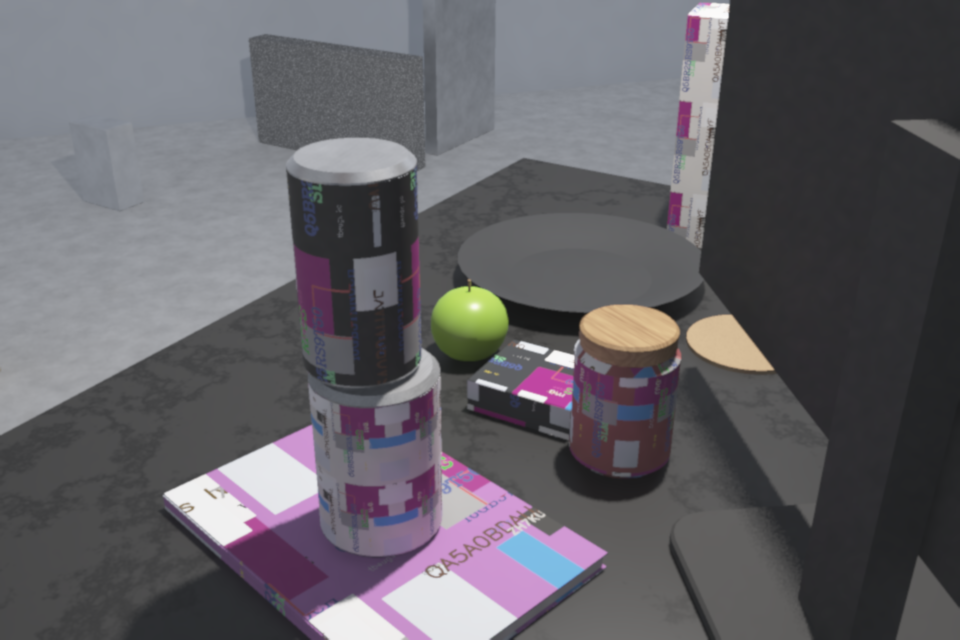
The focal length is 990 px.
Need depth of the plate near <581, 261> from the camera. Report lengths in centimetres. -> 98.1
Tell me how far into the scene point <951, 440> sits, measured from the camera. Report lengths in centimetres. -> 44.2
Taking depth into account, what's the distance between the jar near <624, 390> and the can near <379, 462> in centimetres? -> 17.3
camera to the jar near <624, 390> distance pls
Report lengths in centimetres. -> 62.9
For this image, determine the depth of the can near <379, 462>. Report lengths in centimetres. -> 54.2
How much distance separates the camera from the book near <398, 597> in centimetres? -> 54.8
